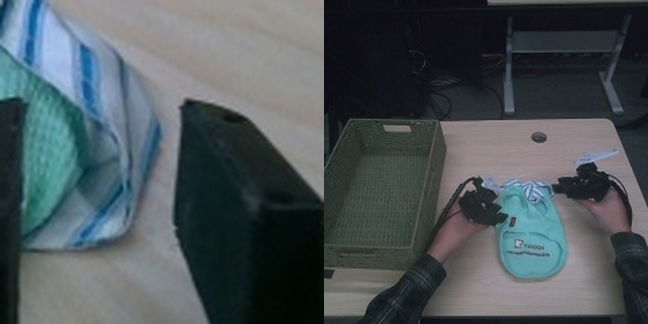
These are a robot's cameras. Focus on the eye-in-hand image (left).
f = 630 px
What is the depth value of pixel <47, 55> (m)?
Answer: approximately 0.127 metres
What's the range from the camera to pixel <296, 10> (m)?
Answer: approximately 0.184 metres
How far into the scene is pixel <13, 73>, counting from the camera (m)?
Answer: approximately 0.128 metres
